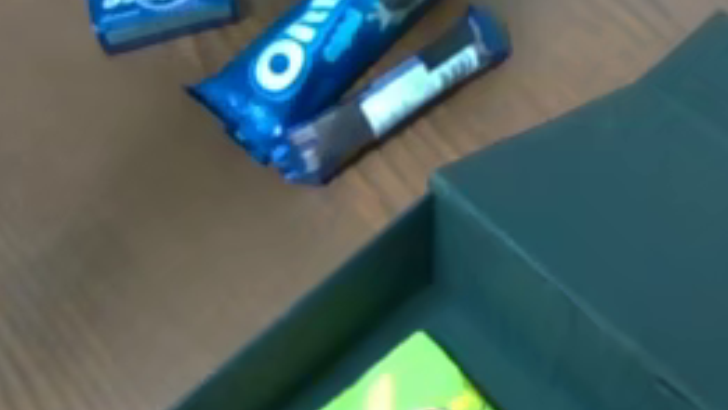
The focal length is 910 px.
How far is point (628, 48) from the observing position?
0.503 metres

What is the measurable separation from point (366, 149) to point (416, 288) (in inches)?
3.63

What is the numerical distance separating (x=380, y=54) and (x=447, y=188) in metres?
0.159

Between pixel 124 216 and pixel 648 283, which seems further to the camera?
pixel 124 216

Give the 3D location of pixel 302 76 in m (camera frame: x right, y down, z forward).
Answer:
(-0.029, -0.064, 0.462)

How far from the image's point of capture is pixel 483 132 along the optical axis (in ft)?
1.571

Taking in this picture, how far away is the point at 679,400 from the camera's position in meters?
0.315

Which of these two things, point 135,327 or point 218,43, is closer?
point 135,327

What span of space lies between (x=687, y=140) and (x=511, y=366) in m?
0.155

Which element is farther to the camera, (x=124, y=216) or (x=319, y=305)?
(x=124, y=216)

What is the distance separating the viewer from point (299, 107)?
0.462 m

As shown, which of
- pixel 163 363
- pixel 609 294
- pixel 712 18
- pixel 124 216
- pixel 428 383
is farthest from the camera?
pixel 712 18

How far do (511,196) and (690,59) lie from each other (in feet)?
0.620

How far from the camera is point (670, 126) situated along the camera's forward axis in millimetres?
460

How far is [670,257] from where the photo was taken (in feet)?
1.222

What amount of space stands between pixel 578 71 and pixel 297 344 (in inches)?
9.22

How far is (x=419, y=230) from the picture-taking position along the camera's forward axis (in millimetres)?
381

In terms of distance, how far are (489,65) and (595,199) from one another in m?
0.137

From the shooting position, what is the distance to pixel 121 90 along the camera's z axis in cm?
50.8

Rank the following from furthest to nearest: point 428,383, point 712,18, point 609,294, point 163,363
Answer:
point 712,18
point 163,363
point 428,383
point 609,294

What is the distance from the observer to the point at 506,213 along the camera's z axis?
14.27 inches

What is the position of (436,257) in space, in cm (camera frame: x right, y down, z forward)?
(3.4, 2.4, 40.8)

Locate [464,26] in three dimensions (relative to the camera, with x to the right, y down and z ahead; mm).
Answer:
(54, -94, 480)
